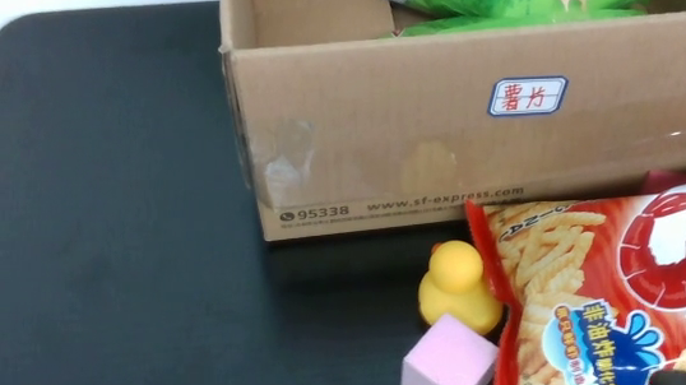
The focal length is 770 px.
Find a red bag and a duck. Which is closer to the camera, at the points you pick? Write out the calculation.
Red bag: at (650, 297), depth ≈ 36.7 cm
Duck: at (457, 284), depth ≈ 42.7 cm
Compare the depths: 36.7 < 42.7
Answer: red bag
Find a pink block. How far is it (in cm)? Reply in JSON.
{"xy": [449, 367], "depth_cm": 39.4}
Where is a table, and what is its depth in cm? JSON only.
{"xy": [128, 297], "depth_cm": 45.1}
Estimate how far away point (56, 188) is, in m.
0.497
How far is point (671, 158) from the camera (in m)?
0.459
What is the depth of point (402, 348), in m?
0.437
